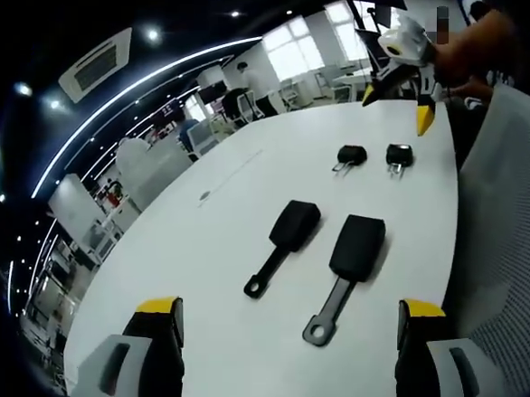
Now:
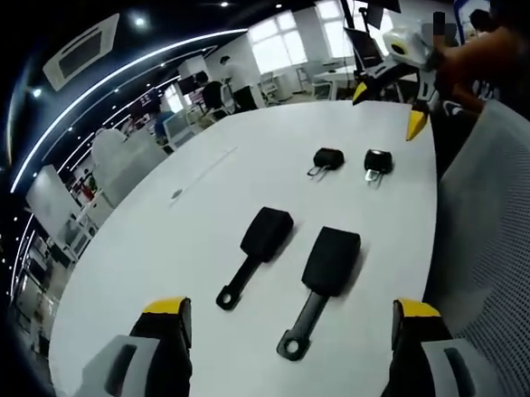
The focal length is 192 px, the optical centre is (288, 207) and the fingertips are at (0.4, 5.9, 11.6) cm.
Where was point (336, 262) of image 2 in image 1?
[363, 246]
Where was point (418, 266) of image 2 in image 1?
[442, 252]
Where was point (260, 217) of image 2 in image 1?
[288, 210]
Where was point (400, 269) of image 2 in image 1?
[424, 256]
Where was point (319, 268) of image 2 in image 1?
[346, 253]
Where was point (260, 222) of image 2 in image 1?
[288, 215]
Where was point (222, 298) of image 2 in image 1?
[249, 287]
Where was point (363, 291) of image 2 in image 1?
[388, 278]
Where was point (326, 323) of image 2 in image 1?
[353, 308]
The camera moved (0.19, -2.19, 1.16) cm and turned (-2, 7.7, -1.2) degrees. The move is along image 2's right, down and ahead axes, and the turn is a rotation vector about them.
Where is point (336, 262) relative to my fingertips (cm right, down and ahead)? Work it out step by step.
Same point in image 1: (363, 246)
Lens distortion: small
Corrected for the turn = (363, 246) rotated by (2, -7.7, 1.2) degrees = (333, 239)
Shift in y = 239 - 262 = -23 px
Pixels from centre = 239 - 207 = 32 px
Depth = (focal length × move down - pixels from centre × move ahead) / shift = (192 × (-2.19) - 32 × 1.16) / (-23) = (-420.48 - 37.12) / (-23) = -457.6 / (-23) = 19.9 cm
Right of the camera ≈ 5.3 cm
Down from the camera ≈ 6.0 cm
From the fingertips = (right, down, depth) - fingertips = (5.3, 6.0, 19.9) - (0.4, 5.9, 11.6) = (4.9, 0.1, 8.3) cm
If I closed now, would that point be between the fingertips? no
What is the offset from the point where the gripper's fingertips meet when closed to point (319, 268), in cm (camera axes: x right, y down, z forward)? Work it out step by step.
Same point in image 1: (346, 253)
Lens distortion: small
Corrected for the turn = (346, 253) rotated by (2, -7.7, 1.2) degrees = (318, 246)
Shift in y = 246 - 268 = -22 px
Pixels from centre = 246 - 207 = 39 px
Depth = (focal length × move down - pixels from centre × move ahead) / shift = (192 × (-2.19) - 39 × 1.16) / (-22) = (-420.48 - 45.24) / (-22) = -465.72 / (-22) = 21.2 cm
Right of the camera ≈ 3.6 cm
Down from the camera ≈ 7.0 cm
From the fingertips = (right, down, depth) - fingertips = (3.6, 7.0, 21.2) - (0.4, 5.9, 11.6) = (3.2, 1.1, 9.6) cm
If I closed now, would that point be between the fingertips? no
